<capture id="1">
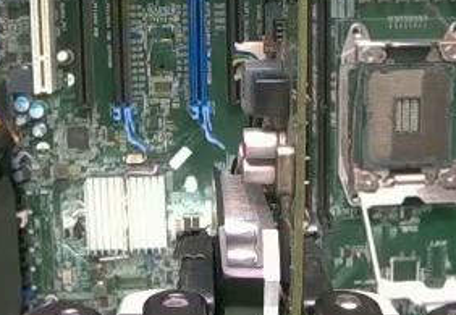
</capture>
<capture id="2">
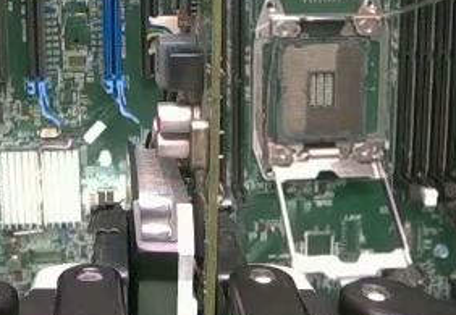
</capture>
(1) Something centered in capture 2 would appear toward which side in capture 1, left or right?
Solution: right
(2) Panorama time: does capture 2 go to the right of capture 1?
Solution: yes
